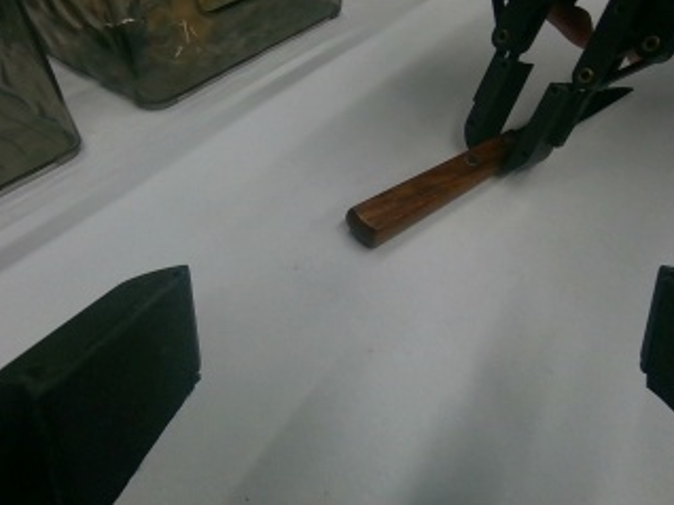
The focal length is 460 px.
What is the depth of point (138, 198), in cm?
17.4
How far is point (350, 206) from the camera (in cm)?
18.5
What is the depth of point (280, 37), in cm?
24.9
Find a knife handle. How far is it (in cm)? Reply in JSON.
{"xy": [427, 192], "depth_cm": 18.4}
